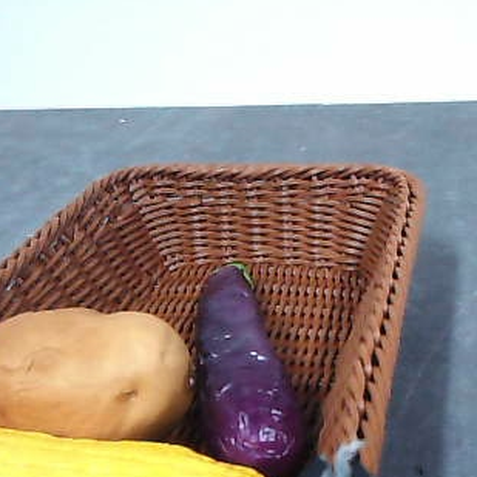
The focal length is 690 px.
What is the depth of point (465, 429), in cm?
31.3
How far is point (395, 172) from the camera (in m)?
0.386
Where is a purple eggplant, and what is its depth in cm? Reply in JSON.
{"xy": [247, 402], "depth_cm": 25.3}
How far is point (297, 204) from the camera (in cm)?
40.6
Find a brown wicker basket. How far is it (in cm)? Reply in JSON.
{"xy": [323, 232], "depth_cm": 40.9}
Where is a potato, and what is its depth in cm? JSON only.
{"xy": [62, 371], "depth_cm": 24.9}
